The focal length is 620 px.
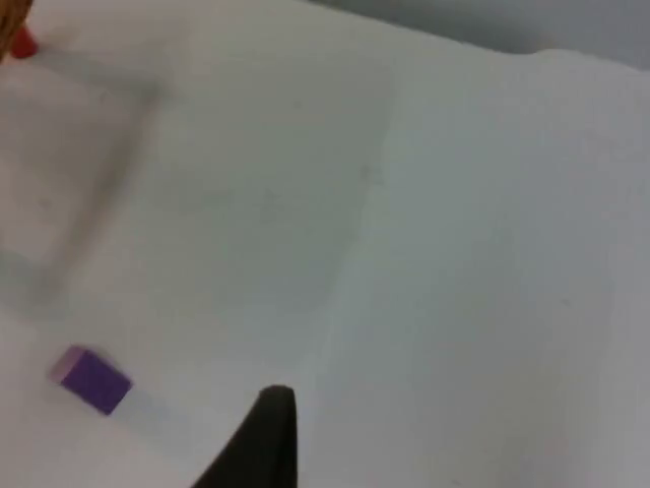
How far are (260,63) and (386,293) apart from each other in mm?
282

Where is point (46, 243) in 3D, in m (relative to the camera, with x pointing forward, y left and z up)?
(0.507, 0.225, 0.015)

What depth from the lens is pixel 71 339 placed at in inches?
18.31

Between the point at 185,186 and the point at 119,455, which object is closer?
the point at 119,455

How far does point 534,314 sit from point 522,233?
75mm

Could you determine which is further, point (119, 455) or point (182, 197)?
point (182, 197)

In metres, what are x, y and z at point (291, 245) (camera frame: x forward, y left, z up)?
(0.508, 0.026, 0.013)

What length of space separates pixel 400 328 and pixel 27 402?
273 millimetres

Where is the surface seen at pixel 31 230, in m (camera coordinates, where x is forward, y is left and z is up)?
(0.514, 0.240, 0.026)

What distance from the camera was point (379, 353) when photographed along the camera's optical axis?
1.509 feet

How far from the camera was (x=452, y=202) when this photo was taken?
53.1 centimetres

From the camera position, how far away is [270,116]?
581mm

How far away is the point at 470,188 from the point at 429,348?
15.7 centimetres

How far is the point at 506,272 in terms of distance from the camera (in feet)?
1.624

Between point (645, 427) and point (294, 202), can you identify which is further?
point (294, 202)

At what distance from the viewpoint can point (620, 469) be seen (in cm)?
41.8

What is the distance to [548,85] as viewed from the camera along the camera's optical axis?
0.603 meters

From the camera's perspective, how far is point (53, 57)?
24.41 inches

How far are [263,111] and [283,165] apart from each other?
0.223ft

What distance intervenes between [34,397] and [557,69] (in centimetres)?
54.7

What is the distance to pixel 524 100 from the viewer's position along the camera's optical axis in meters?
0.593
